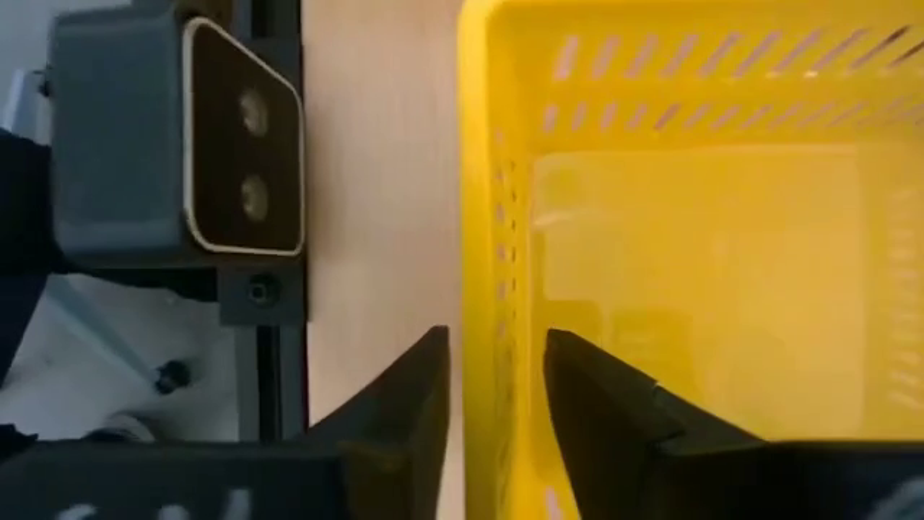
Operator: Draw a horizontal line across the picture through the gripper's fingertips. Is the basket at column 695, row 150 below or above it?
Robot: above
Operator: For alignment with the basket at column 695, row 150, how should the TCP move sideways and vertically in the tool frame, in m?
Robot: right: 0.053 and up: 0.040
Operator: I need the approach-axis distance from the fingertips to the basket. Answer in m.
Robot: 0.031
